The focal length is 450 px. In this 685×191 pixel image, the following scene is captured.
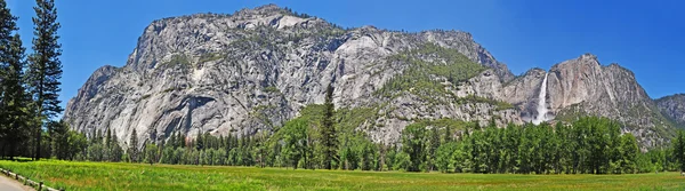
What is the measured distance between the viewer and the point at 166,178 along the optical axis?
3394cm

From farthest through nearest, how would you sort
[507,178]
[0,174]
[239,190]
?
1. [507,178]
2. [0,174]
3. [239,190]

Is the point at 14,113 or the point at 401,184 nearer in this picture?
the point at 401,184

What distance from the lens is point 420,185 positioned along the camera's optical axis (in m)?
37.4

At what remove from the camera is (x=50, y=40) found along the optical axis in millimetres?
57812

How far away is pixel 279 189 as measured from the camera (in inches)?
1163

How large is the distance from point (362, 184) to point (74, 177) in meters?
21.1

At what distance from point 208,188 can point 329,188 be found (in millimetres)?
8042

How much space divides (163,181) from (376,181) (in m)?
20.3

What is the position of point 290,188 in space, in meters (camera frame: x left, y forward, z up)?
(3.54, 30.81, -6.30)

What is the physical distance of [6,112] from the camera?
188ft

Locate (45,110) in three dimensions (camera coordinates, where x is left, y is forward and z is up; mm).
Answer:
(38144, 57969, -1904)

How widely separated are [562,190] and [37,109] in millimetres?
60175

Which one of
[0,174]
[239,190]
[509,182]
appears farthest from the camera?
[509,182]

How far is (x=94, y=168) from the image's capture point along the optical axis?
4100 cm

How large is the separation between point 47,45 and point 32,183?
3975 centimetres

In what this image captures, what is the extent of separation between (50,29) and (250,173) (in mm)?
31905

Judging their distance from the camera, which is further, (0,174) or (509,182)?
(509,182)

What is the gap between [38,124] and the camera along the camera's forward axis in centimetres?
5634

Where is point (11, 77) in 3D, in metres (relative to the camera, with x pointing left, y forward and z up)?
(41.18, 56.31, 2.28)

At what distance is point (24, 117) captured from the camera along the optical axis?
60.0 metres

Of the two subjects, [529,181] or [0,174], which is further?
[529,181]

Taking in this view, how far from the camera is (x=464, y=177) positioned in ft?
190
